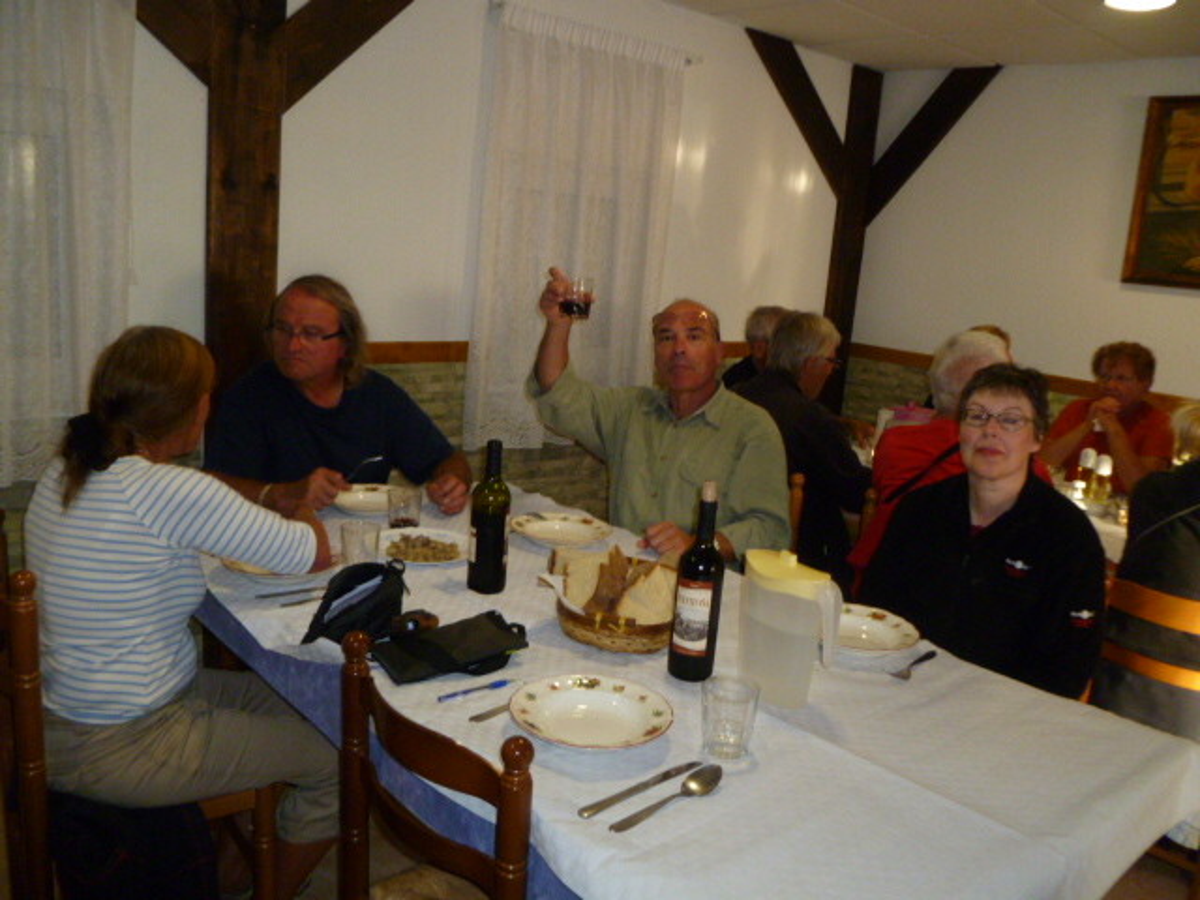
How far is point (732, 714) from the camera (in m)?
1.325
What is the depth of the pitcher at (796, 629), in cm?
154.8
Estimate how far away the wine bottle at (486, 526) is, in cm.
192.7
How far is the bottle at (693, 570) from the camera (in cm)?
158.9
